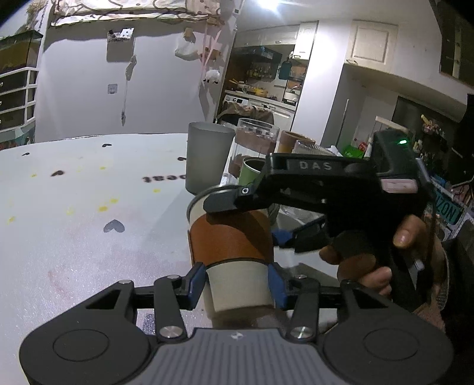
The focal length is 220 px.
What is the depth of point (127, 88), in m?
0.926
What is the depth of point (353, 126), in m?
1.818
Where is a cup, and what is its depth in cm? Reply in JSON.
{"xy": [209, 142], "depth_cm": 30.6}
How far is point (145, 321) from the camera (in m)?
0.157
